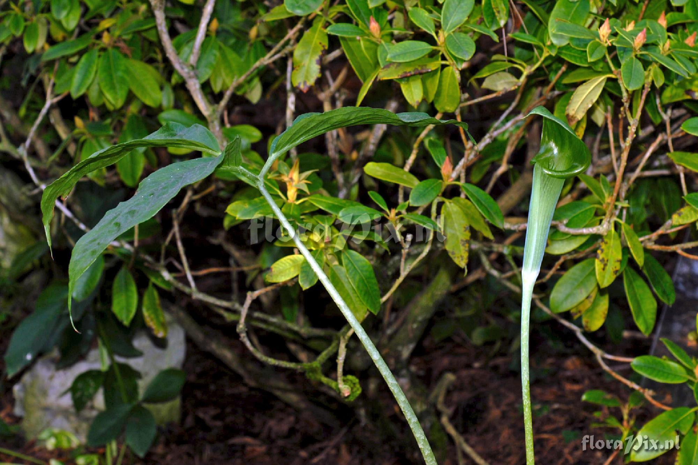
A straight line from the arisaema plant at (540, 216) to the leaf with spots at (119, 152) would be 13.3 inches long.
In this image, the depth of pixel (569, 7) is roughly 41.1 inches.
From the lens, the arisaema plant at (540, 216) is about 28.0 inches away.
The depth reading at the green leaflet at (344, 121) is 28.0 inches.
